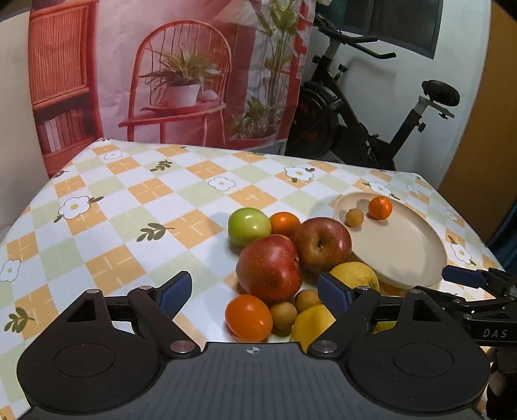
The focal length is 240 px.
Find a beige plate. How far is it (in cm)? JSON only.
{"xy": [401, 247], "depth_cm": 31.0}
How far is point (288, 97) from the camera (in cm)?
117.0
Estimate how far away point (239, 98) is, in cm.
97.2
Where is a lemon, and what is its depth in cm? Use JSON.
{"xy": [315, 320], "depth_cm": 16.7}
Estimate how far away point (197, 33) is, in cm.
64.3
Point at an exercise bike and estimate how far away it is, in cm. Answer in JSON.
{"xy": [316, 133], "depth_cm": 133.3}
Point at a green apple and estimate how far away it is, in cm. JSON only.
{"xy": [248, 225], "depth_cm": 25.8}
